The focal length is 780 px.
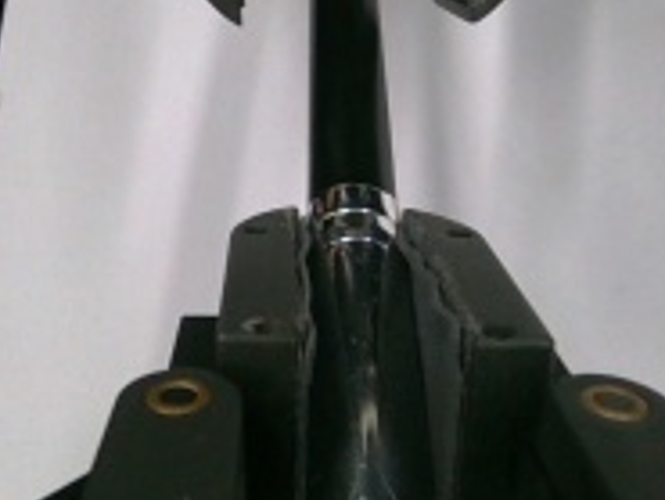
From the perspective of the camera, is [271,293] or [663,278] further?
[663,278]

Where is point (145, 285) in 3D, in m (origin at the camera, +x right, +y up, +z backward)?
(-0.044, -0.008, -0.182)

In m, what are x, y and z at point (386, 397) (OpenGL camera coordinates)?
(0.006, -0.016, -0.085)

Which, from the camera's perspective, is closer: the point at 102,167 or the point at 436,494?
the point at 436,494

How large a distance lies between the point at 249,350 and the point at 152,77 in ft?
0.43

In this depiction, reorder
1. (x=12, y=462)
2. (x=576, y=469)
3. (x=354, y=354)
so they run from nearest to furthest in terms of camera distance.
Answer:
(x=576, y=469) → (x=354, y=354) → (x=12, y=462)

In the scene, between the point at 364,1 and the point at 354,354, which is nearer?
the point at 354,354

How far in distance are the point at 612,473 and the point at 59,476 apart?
0.462 feet

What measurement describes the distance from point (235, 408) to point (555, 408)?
0.095 ft

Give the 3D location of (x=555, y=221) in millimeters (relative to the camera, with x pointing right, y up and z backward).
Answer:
(52, 7, -189)

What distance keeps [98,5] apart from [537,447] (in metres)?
0.17

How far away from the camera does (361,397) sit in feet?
0.28

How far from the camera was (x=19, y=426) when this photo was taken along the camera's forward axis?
174mm

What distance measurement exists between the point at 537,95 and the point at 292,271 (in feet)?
0.41

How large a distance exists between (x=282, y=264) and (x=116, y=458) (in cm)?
3.4

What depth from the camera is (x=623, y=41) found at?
7.86 inches

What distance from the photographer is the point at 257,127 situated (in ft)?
0.62

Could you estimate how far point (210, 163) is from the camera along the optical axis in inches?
7.40

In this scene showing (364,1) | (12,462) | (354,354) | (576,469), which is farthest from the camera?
(12,462)

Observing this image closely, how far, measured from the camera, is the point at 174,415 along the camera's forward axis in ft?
0.23

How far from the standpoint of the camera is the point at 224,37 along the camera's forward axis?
19.4 centimetres

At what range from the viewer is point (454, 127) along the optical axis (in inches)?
7.59

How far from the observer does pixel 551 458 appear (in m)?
0.07
